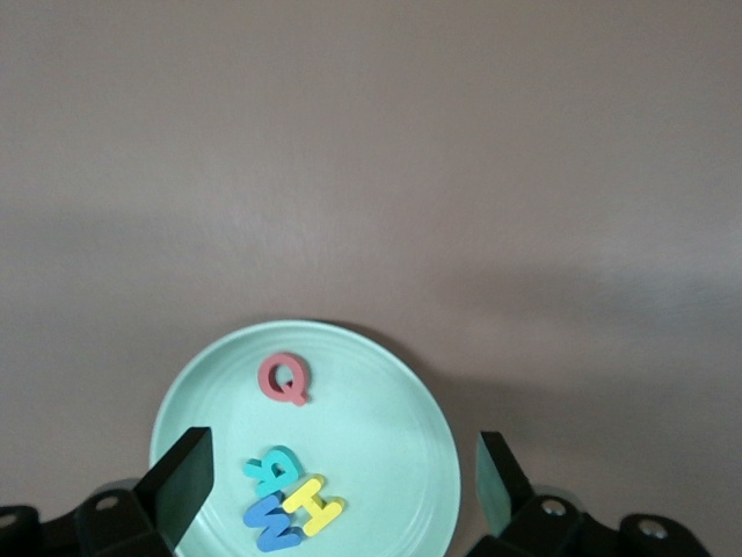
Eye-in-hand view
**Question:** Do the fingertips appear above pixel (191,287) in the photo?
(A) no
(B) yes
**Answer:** A

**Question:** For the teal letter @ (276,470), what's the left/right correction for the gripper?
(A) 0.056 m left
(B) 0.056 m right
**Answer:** A

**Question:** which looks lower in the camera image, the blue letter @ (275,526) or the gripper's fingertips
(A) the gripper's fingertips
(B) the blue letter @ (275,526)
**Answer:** B

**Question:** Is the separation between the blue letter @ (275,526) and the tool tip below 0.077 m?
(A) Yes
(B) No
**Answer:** B

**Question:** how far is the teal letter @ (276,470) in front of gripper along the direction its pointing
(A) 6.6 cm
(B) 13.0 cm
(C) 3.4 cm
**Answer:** B

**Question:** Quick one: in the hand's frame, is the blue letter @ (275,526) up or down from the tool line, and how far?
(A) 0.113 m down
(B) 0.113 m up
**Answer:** A

